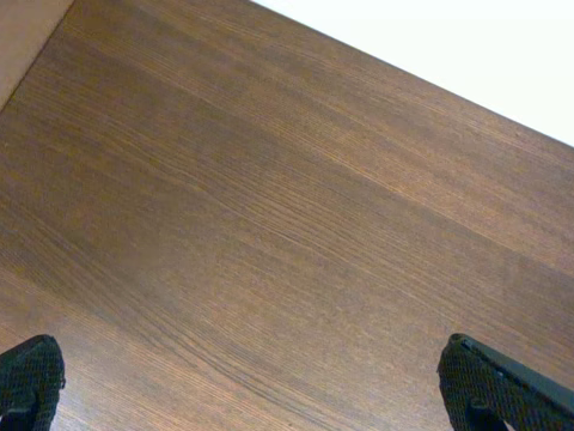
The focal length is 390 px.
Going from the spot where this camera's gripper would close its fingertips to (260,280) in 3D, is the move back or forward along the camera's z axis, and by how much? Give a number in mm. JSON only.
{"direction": "forward", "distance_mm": 335}

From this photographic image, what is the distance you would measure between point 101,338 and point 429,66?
0.49 m

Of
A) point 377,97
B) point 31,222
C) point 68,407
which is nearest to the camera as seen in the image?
point 68,407

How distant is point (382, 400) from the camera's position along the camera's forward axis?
0.42 m

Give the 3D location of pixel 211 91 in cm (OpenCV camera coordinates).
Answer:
(-9.3, -15.0, 46.5)

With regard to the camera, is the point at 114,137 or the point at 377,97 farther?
the point at 377,97

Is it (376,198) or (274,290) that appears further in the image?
(376,198)

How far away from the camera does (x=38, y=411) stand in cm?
8.1

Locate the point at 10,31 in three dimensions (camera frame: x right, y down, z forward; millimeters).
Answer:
(-341, -227, 449)

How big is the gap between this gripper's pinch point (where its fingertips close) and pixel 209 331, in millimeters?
342

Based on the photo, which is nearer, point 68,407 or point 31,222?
point 68,407

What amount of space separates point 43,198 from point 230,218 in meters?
0.22

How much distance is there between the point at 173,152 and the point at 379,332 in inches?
12.14

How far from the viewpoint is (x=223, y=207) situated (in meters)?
0.44

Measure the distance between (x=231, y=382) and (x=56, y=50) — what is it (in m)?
0.45

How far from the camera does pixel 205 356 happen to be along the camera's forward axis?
41.1cm

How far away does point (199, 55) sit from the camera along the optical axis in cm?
47.2

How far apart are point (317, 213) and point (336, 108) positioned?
5.19 inches

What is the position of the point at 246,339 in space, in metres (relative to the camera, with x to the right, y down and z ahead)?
(-0.044, 0.134, 0.418)

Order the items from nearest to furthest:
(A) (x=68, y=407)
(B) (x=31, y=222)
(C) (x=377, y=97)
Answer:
(A) (x=68, y=407) → (B) (x=31, y=222) → (C) (x=377, y=97)

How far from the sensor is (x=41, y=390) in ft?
0.27

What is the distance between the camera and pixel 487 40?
0.44 meters

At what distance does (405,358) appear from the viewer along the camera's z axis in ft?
1.41

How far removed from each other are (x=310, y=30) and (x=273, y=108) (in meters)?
0.12

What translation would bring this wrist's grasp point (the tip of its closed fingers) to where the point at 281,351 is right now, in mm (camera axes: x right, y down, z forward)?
(2, 112, 324)

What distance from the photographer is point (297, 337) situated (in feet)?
1.39

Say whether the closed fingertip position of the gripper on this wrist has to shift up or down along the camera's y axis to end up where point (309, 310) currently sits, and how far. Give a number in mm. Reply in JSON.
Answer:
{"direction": "down", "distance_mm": 70}
